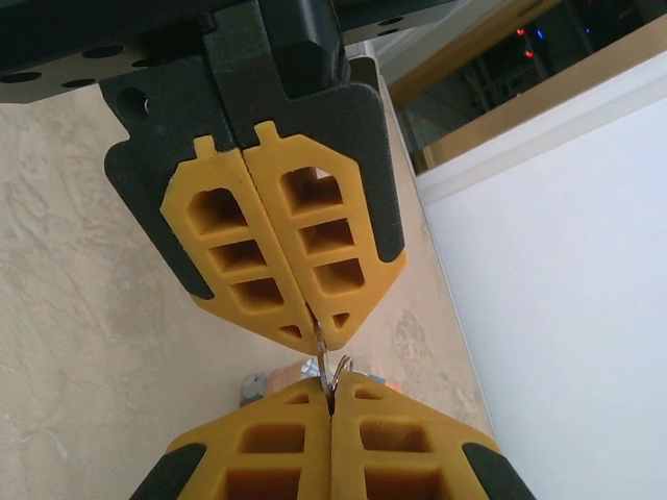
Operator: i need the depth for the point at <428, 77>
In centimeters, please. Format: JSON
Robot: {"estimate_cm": 243.0}
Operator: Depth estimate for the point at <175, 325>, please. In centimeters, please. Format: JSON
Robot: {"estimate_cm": 30.9}
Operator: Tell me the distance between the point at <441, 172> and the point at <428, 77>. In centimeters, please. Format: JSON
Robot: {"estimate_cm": 189.1}
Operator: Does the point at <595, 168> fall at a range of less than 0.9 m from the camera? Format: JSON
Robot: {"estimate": true}
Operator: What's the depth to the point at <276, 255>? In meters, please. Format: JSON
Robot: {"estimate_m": 0.085}
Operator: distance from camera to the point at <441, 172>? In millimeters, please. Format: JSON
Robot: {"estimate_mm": 790}
